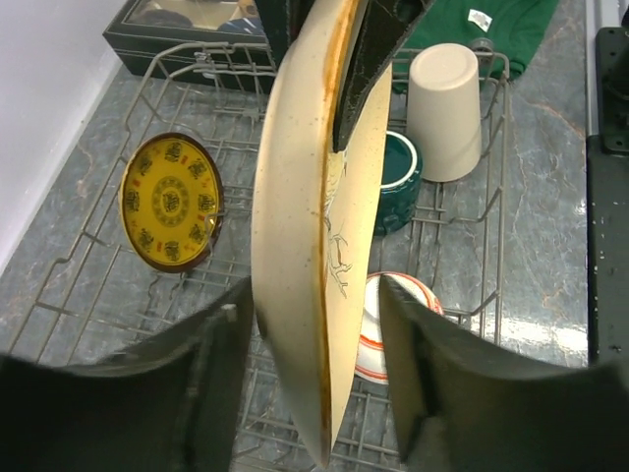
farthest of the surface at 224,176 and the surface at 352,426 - The surface at 224,176.
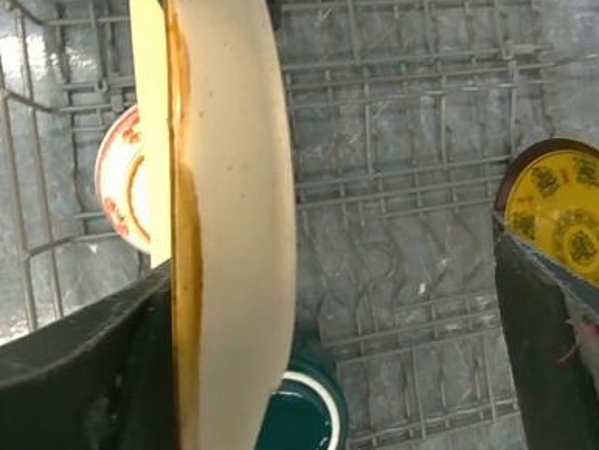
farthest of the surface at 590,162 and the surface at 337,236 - The surface at 337,236.
